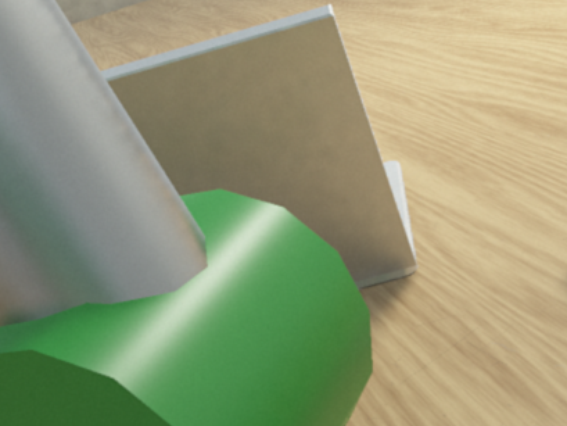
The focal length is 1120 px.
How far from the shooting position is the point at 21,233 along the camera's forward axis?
0.28 meters

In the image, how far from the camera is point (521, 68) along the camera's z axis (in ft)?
3.63

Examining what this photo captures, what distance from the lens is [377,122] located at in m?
1.07

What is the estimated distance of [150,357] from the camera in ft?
0.90

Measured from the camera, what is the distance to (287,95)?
21.65 inches

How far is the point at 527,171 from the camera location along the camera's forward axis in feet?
2.61

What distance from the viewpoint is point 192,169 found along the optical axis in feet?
1.91

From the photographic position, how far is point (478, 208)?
0.75 meters

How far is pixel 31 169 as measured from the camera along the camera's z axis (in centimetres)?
28.5
